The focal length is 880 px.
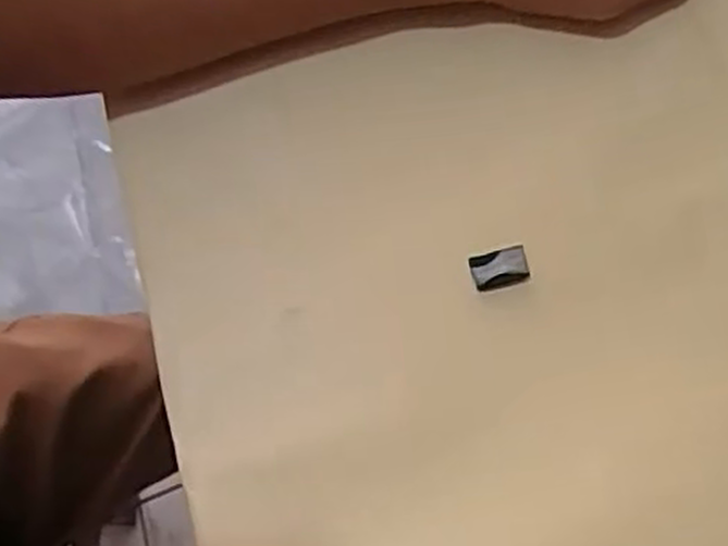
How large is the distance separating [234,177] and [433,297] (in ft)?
0.320

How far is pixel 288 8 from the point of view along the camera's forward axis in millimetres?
361

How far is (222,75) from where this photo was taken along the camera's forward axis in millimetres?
374

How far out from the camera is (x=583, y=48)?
38.3 centimetres

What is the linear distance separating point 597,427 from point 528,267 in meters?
0.066

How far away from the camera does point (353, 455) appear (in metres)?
0.320

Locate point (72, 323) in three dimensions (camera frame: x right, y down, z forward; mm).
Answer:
(-208, 36, 627)

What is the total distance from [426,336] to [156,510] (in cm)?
89.0

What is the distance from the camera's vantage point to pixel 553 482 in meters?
0.316

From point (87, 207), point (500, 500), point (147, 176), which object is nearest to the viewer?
point (500, 500)

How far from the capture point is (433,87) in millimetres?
373

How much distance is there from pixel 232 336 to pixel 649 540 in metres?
0.170

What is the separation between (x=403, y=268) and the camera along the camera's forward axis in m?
0.346

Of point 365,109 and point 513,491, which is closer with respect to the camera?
point 513,491

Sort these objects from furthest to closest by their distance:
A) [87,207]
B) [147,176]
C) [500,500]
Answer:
[87,207]
[147,176]
[500,500]

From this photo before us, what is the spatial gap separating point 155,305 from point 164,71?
9.8 centimetres

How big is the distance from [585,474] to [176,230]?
0.607 ft

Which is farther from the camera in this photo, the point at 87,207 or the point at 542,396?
the point at 87,207

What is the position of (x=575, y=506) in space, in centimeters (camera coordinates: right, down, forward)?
(7.5, 8.3, 31.4)

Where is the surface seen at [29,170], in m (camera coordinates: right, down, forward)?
(-0.384, -0.118, 1.011)

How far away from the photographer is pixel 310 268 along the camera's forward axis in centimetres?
35.1

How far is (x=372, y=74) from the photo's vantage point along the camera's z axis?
1.238 ft

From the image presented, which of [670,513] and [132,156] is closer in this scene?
[670,513]
